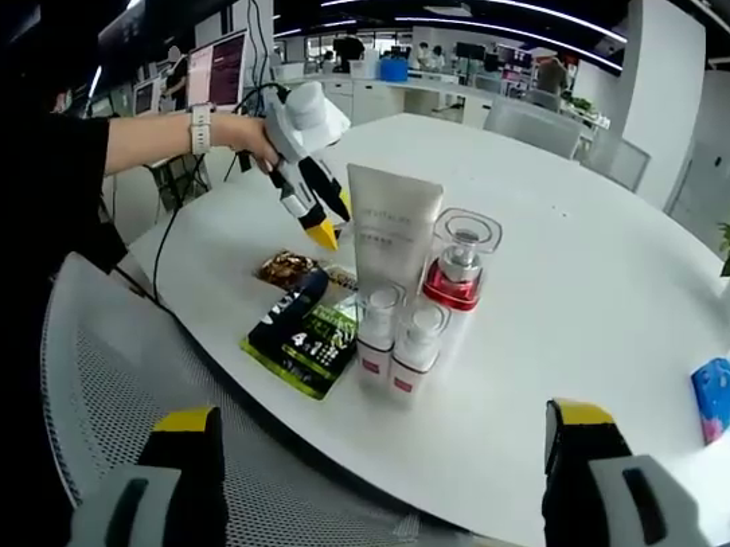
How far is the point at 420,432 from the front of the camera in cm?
21.2

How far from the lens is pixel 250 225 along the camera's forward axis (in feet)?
1.477

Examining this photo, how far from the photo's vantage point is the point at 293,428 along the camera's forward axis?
8.49 inches

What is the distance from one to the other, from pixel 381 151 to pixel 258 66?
3.820m

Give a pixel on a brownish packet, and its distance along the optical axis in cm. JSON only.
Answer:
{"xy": [287, 269], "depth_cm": 36.7}

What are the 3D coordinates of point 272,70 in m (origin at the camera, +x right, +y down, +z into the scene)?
(-1.293, -2.733, 2.953)

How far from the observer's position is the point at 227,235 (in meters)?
0.432

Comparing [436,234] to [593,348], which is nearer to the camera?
[436,234]

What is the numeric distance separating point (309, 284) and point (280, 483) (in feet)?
0.748

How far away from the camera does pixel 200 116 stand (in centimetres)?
23.3

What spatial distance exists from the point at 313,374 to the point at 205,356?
0.136m

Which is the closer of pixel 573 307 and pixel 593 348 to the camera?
pixel 593 348

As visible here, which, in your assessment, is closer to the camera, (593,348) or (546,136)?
(593,348)

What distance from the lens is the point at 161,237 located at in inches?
17.50

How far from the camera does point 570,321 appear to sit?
11.38 inches

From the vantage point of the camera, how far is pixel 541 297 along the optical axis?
12.66 inches

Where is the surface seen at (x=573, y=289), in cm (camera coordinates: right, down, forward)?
(30.1, 2.1, 33.0)

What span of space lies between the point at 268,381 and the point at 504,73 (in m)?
5.068

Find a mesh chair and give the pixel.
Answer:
[131, 405]
